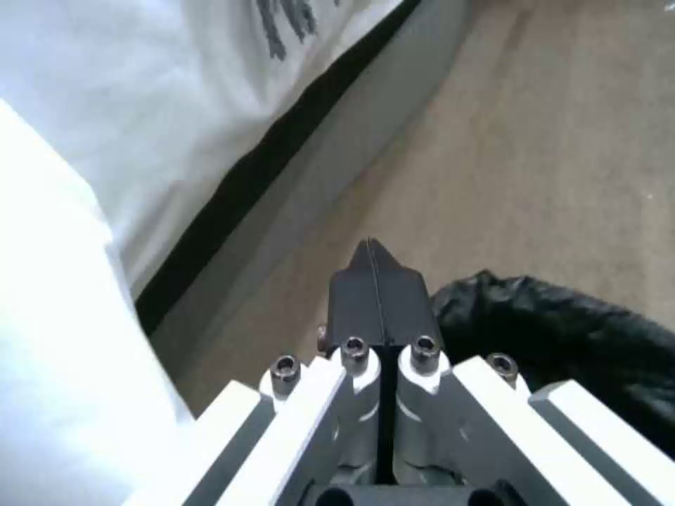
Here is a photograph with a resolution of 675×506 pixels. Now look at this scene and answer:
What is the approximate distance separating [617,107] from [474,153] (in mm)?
356

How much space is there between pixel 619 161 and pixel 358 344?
82.0 cm

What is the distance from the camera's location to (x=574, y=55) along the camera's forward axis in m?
0.956

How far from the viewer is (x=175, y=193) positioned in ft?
0.854

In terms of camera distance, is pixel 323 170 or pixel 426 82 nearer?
pixel 323 170

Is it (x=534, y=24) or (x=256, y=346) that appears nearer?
(x=256, y=346)

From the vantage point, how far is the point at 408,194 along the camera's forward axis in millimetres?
711

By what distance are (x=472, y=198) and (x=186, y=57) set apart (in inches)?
22.28

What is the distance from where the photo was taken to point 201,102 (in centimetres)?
26.5

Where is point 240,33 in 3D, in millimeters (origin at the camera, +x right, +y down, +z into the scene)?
(-82, -138, 283)

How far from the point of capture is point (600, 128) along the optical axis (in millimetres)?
755

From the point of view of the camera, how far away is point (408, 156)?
2.577ft

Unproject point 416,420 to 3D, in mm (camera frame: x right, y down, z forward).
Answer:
(21, 34, 94)

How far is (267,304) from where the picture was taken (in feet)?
1.920

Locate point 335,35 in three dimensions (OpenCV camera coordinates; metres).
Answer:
(-0.007, -0.196, 0.408)

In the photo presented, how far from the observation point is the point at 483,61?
1005mm

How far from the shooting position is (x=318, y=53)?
38.7cm

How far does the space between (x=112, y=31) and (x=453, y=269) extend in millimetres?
513

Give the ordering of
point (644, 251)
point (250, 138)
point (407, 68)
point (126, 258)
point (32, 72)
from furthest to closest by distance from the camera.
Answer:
point (407, 68)
point (644, 251)
point (250, 138)
point (126, 258)
point (32, 72)

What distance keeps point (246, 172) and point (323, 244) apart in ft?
0.917

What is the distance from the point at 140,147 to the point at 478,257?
1.706 ft

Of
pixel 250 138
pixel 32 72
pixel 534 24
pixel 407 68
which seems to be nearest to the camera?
pixel 32 72

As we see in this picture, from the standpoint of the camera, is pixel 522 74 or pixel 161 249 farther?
pixel 522 74
